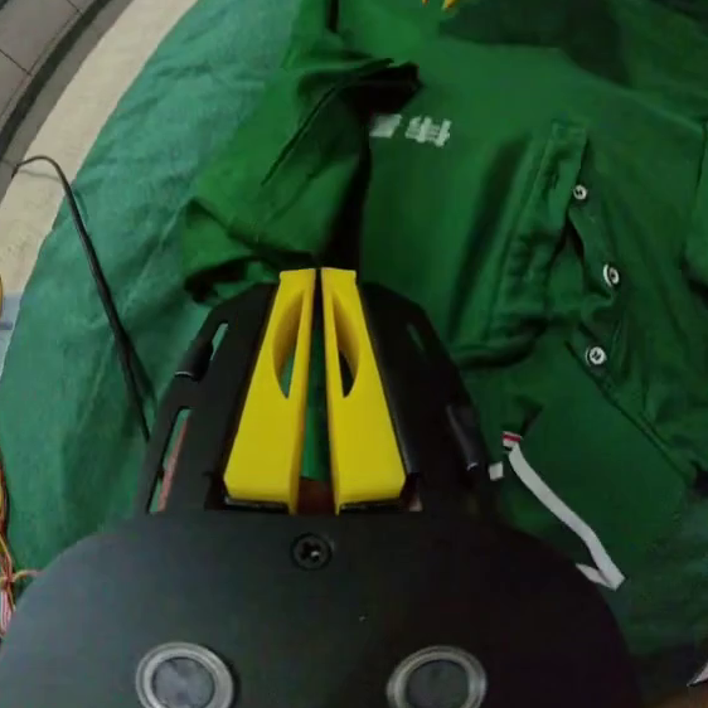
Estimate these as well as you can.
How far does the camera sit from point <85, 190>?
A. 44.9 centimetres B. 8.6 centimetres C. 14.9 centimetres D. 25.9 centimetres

D

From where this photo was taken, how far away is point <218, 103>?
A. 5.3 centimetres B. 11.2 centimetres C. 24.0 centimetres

C

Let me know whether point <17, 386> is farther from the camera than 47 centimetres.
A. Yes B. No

B

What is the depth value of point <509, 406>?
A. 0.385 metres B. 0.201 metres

B

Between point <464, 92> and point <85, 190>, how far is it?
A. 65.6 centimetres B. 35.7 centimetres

B

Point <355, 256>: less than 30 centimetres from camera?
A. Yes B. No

A

